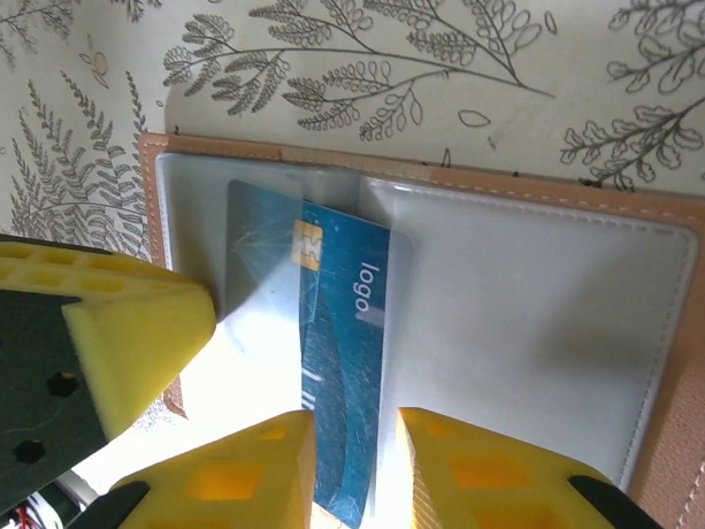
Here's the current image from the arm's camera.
I want to know how far the spot at pixel 18,7 is from the camera. (in millimeters)
Answer:
172 millimetres
So how far is the spot at pixel 689,67 from the spot at pixel 585,443? (in millimeters)
Answer:
71 millimetres
Estimate the distance between the camera and the spot at pixel 245,491. (in millimeters)
Answer:
72 millimetres
Is the spot at pixel 585,443 nearer to the camera than the spot at pixel 263,487, or the other way round?
Answer:
The spot at pixel 263,487
